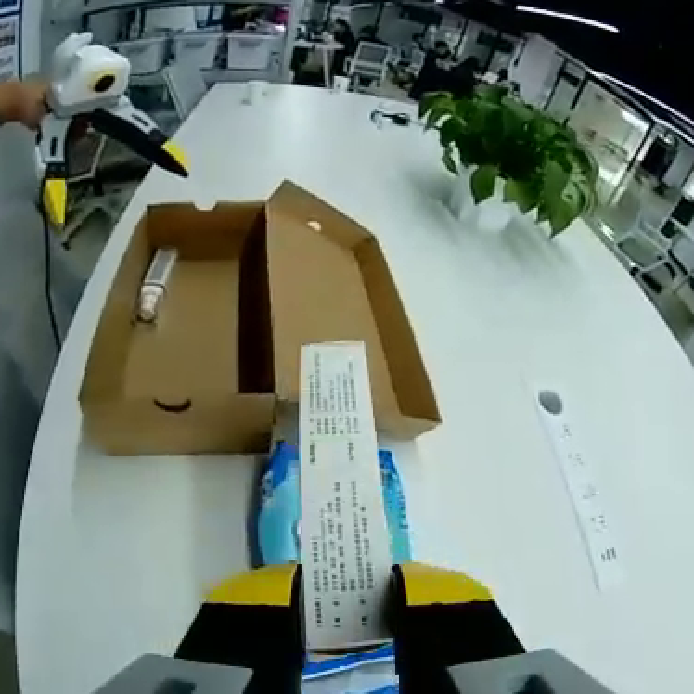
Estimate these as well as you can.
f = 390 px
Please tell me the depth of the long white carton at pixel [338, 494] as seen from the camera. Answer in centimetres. 12.4 cm
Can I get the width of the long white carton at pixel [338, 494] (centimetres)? 2.6 cm
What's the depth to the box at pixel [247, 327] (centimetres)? 42.2 cm
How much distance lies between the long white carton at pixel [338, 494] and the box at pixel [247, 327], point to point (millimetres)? 335 mm
